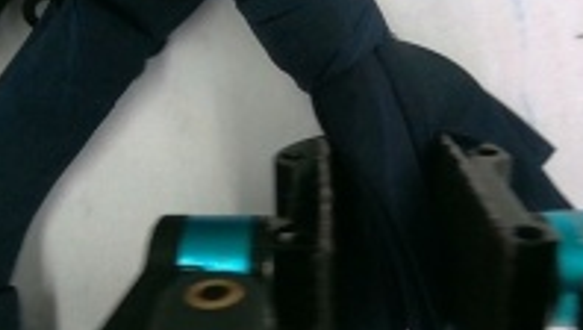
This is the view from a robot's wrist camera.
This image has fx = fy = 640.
<question>From pixel [313, 307], how far is pixel [204, 98]?
[A] 16.5 cm
[B] 9.3 cm
[C] 5.3 cm
[D] 3.0 cm</question>
<answer>C</answer>
<question>From pixel [325, 219], how far is pixel [89, 313]?
[A] 9.1 cm
[B] 5.8 cm
[C] 3.7 cm</question>
<answer>B</answer>
<question>From pixel [78, 110], how far is pixel [499, 187]?
[A] 11.2 cm
[B] 6.8 cm</question>
<answer>B</answer>
<question>Please report the distance between the lens and pixel [313, 307].
[A] 7.1 cm
[B] 10.4 cm</question>
<answer>A</answer>
<question>Give the depth of pixel [499, 187] relative to the camera.
[A] 14.4 cm
[B] 7.6 cm</question>
<answer>B</answer>
<question>Tell me the distance from the viewpoint to pixel [78, 110].
[A] 10.7 cm
[B] 18.5 cm</question>
<answer>A</answer>
